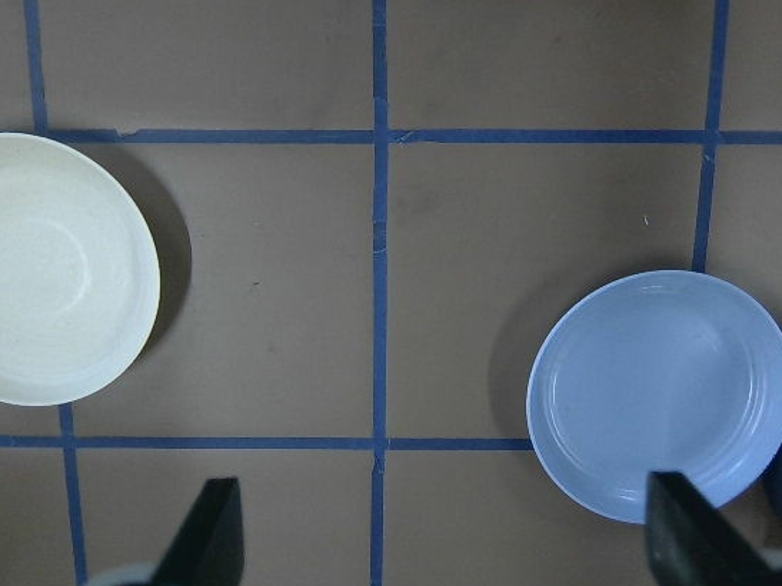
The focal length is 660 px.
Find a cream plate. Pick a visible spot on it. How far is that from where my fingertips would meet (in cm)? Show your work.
Where the fingertips would meet: pixel (439, 489), depth ≈ 16.0 cm
Cream plate: pixel (37, 269), depth ≈ 49.7 cm
Ahead = object depth - fingertip depth = 49.7 - 16.0 = 33.7 cm
Right of the fingertips ≈ -27.6 cm
Down from the fingertips ≈ -4.3 cm
Distance = √(ahead² + right² + down²) = √(33.7² + (-27.6)² + (-4.3)²) = 43.8 cm
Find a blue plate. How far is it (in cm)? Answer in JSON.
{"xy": [659, 395], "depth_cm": 51.2}
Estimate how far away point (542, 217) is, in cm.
49.2
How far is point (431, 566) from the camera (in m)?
0.548
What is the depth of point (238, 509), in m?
0.145
